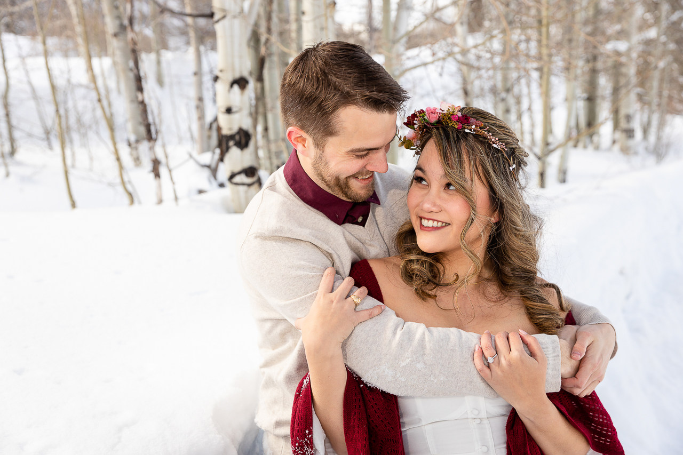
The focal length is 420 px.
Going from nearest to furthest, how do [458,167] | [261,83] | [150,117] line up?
1. [458,167]
2. [261,83]
3. [150,117]

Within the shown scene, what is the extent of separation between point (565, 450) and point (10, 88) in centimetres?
1566

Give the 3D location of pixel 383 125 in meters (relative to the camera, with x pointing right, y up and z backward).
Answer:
(0.16, 0.39, -1.62)

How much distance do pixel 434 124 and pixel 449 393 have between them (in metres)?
1.02

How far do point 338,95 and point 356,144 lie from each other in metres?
0.19

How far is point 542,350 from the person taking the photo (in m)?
1.43

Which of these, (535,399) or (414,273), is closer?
(535,399)

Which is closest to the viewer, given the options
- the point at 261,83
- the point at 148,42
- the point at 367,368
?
the point at 367,368

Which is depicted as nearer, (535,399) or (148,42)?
(535,399)

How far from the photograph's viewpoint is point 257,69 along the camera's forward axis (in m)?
5.30

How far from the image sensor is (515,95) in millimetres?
9578

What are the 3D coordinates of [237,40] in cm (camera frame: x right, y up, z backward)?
(-91, 164, -371)

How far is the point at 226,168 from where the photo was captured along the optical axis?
4039mm

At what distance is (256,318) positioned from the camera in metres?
1.66

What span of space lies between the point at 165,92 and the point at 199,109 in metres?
7.11

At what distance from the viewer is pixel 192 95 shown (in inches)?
609

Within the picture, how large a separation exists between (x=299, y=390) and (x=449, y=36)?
333cm

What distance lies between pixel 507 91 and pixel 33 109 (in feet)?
44.7

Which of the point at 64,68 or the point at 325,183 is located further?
the point at 64,68

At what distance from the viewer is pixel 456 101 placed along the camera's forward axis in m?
12.9

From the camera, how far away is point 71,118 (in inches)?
495

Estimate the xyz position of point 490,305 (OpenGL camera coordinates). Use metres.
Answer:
(0.60, -0.32, -1.72)

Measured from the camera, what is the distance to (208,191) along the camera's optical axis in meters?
5.96
